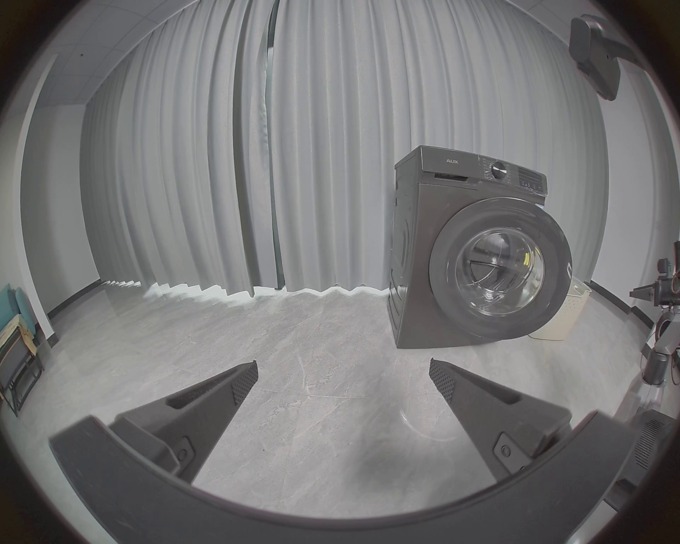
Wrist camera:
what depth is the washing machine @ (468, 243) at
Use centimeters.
About 55.8 centimetres from the camera.
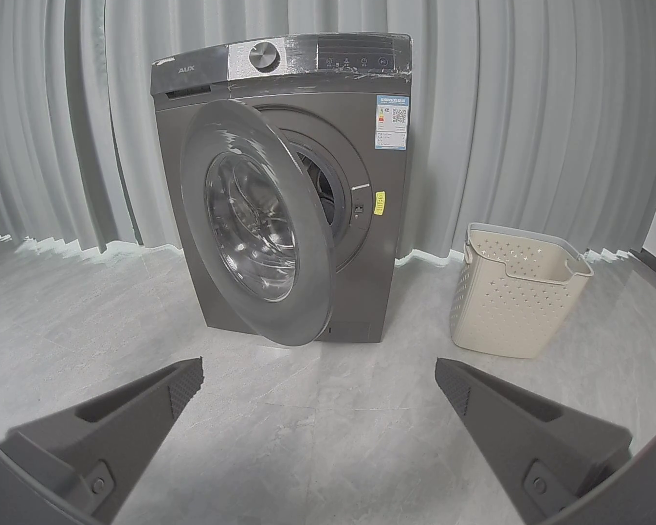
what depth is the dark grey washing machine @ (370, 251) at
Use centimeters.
About 62.5 centimetres from the camera.
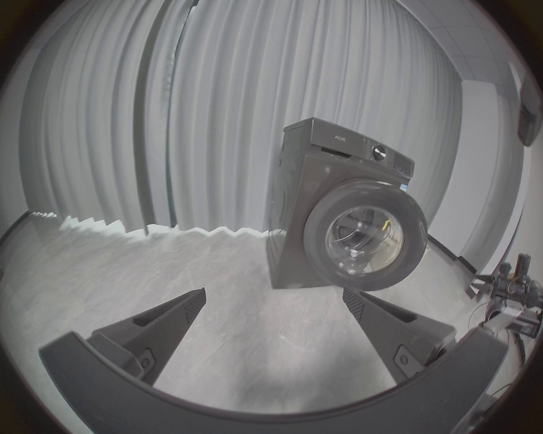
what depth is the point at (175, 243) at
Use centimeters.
About 98.8 centimetres from the camera.
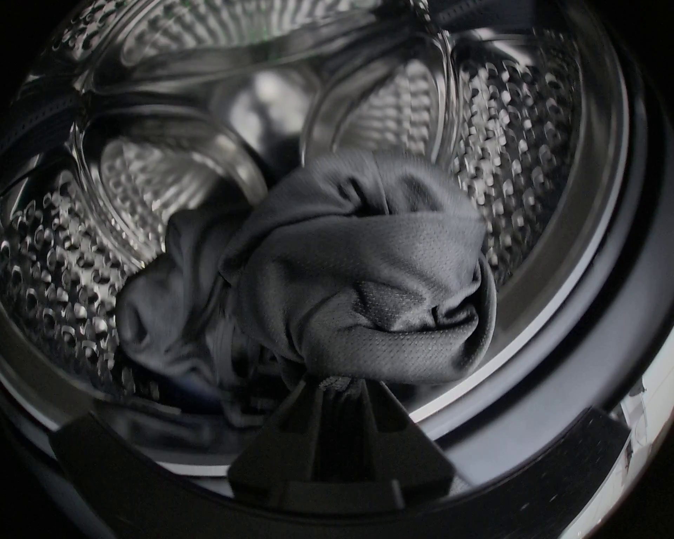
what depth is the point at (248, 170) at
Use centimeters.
About 15.5 centimetres from the camera.
